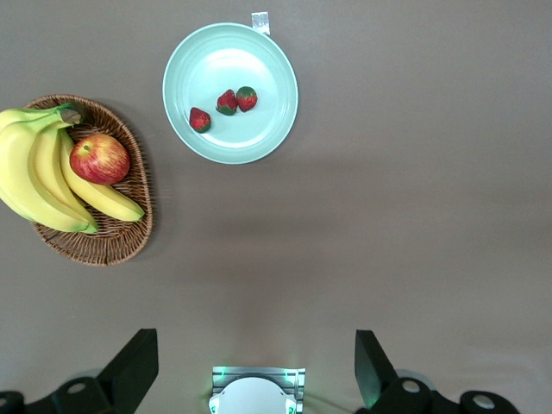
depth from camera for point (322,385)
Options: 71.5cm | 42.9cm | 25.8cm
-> 71.5cm
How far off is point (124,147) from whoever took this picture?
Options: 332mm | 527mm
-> 527mm
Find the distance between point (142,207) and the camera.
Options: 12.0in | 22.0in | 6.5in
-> 22.0in
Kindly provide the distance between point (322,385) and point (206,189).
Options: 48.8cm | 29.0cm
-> 48.8cm
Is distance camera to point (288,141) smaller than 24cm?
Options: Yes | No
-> No
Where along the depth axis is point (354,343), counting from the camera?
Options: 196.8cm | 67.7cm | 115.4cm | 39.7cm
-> 67.7cm
